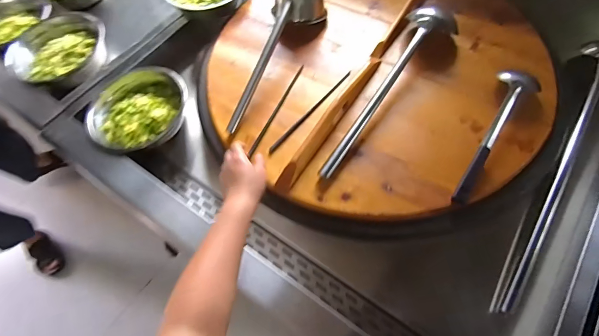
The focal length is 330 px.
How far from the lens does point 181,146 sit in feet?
2.658

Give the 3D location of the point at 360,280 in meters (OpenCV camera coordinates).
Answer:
(0.168, 0.309, 0.917)

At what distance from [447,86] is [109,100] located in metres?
0.775

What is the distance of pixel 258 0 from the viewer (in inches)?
35.93

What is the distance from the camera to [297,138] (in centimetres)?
69.4

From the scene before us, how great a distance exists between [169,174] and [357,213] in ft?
1.480

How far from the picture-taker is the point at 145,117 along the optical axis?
77.7cm

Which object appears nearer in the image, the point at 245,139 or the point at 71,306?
the point at 245,139

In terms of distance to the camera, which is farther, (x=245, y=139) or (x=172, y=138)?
(x=172, y=138)

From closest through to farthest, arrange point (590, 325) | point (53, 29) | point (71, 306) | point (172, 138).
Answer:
point (590, 325)
point (172, 138)
point (53, 29)
point (71, 306)

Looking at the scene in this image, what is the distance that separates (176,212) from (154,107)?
0.269m

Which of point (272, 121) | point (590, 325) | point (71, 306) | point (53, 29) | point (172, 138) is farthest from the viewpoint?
point (71, 306)

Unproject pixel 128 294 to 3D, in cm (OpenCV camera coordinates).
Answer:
(-71.3, 52.9, 139.3)

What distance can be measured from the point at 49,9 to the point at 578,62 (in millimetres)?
1540

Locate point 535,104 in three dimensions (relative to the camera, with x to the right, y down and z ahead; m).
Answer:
(0.468, -0.127, 0.662)

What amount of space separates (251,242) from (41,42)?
80.7 centimetres

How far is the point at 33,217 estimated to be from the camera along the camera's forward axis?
1.333 meters

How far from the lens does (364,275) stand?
0.911 meters

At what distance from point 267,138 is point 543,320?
595mm

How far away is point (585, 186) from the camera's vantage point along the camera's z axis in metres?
0.681

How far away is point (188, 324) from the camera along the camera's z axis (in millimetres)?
335

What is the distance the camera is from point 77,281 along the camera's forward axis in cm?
137.7

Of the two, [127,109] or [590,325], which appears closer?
[590,325]
